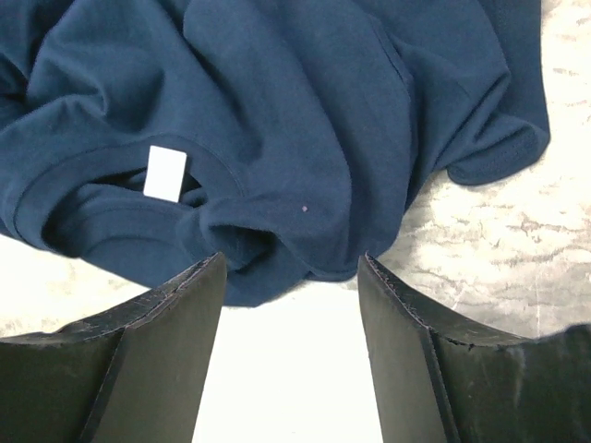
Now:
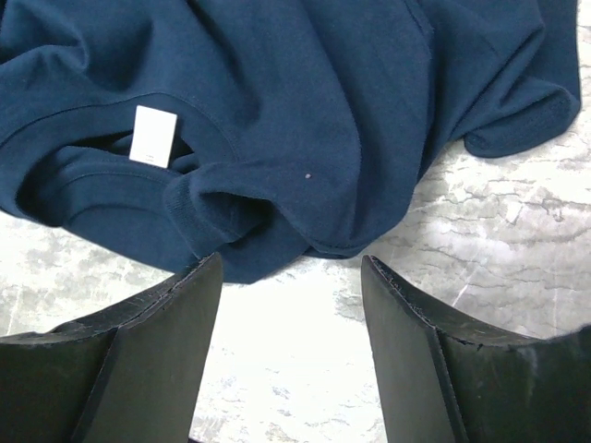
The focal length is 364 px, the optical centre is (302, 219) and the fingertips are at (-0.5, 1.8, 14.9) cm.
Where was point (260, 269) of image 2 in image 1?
[265, 293]
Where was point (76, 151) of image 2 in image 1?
[95, 188]
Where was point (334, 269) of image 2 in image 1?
[332, 291]
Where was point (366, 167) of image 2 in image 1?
[357, 198]
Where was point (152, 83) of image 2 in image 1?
[164, 125]
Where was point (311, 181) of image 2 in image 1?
[308, 213]
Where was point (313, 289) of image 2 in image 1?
[313, 310]
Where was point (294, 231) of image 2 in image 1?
[294, 258]
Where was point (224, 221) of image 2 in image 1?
[231, 251]
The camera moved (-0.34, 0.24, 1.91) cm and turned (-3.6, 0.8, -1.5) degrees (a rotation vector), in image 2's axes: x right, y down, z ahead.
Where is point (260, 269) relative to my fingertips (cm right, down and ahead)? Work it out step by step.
Match in image 1: (265, 293)
Lens distortion: small
With the camera's turn undone = (265, 293) rotated by (3.6, -0.8, 1.5) degrees = (259, 269)
Parallax in x = 259 - 260 = -1 px, too small to triangulate
Depth by eye: about 21.4 cm
Right of the camera = (x - centre x) * depth / focal length = (260 - 302) * 21.4 / 364 = -2.5 cm
Down from the camera = (y - centre y) * depth / focal length = (269 - 219) * 21.4 / 364 = 2.9 cm
Offset = (right, down, depth) - fingertips = (-2.5, 2.9, 21.4) - (-0.5, 1.8, 14.9) = (-2.0, 1.1, 6.5) cm
If I closed now, would that point be between the fingertips? no
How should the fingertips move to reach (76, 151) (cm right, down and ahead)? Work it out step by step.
Match in image 1: (95, 188)
Lens distortion: small
With the camera's turn undone = (95, 188) rotated by (3.6, -0.8, 1.5) degrees = (88, 159)
Parallax in x = 88 - 76 = 12 px
Pixels from centre = 88 - 302 = -214 px
Depth = (focal length * move right - pixels from centre * move ahead) / parallax = (364 * (-0.34) - (-214) * 1.91) / 12 = (-123.76 - (-408.74)) / 12 = 284.98 / 12 = 23.7 cm
Right of the camera: about -14.9 cm
Down from the camera: about -4.5 cm
Offset = (right, down, depth) - fingertips = (-14.9, -4.5, 23.7) - (-0.5, 1.8, 14.9) = (-14.4, -6.3, 8.8) cm
If I closed now, would that point be between the fingertips? no
